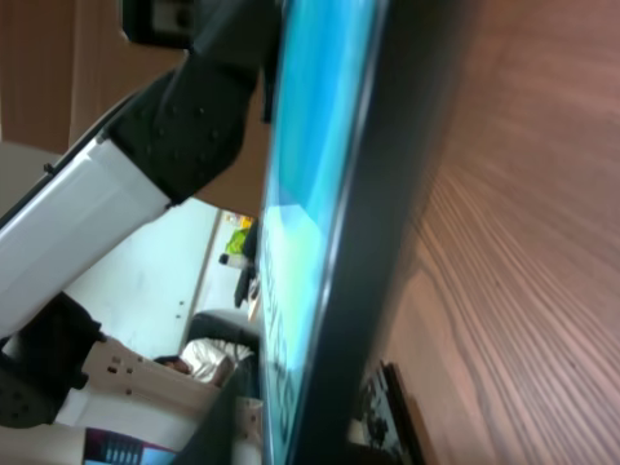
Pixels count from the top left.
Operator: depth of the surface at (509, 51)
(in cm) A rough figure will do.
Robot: Approximately 49 centimetres.
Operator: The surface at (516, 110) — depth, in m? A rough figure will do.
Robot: I'd estimate 0.46 metres.
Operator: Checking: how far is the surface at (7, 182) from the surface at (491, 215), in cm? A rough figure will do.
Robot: roughly 263 centimetres
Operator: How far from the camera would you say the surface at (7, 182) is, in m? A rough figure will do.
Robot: Depth: 2.23 metres.
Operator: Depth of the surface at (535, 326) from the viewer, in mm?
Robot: Somewhere near 360 millimetres.
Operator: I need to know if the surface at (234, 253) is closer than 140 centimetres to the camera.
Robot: No
